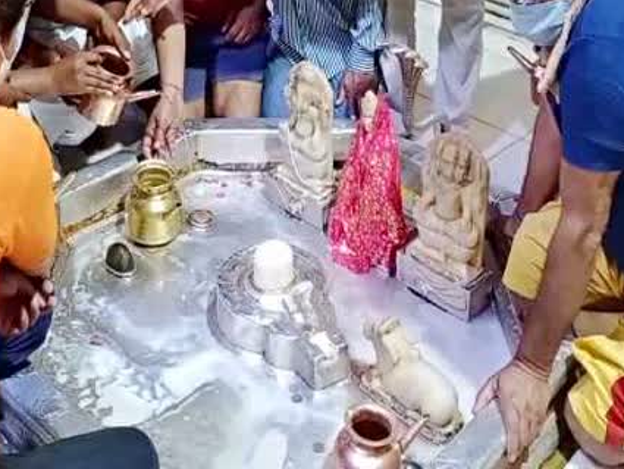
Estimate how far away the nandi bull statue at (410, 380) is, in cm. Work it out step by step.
Edge pixels: (364, 326), (454, 434)
Physical span: about 20.3 cm
Apparent span = sqrt((454 - 364)^2 + (434 - 326)^2) = 141 px
Focal length: about 1100 px
Depth = focal length * physical span / apparent span = 1100 * 20.3 / 141 = 158.4 cm
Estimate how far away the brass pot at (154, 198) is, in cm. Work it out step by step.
Edge pixels: (154, 159), (154, 248)
Physical span: about 15.6 cm
Apparent span = 248 - 159 = 89 px
Depth = focal length * physical span / apparent span = 1100 * 15.6 / 89 = 192.8 cm
